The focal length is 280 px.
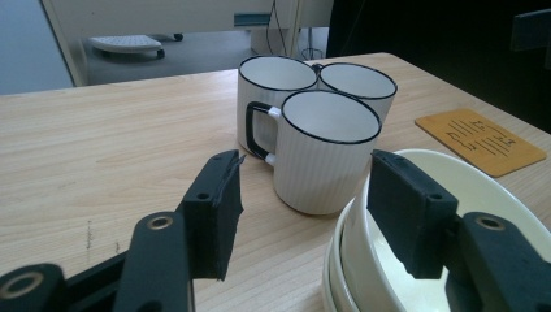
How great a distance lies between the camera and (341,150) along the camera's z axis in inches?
8.70

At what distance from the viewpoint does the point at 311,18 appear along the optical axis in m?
1.643

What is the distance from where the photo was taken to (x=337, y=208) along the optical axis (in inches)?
10.88

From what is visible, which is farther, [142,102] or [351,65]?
[142,102]

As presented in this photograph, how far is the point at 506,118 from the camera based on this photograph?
487 millimetres

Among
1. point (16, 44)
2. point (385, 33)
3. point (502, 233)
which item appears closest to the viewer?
point (502, 233)

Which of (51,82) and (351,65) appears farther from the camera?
(51,82)

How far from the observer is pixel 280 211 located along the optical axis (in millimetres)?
281

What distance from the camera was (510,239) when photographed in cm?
5.9

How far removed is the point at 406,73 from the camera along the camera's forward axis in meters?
0.596

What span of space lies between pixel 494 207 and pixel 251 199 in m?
0.197

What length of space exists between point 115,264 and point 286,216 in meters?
0.222

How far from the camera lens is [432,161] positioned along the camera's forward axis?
0.174 metres

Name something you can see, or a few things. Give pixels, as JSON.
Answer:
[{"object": "bowls", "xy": [454, 189]}]

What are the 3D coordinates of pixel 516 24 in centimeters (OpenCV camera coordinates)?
(16.8, -9.2, 19.5)

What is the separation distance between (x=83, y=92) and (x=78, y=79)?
1137 mm

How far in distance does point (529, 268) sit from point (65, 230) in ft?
0.973

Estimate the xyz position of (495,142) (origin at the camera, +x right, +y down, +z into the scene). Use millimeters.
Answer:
(330, -20, 420)
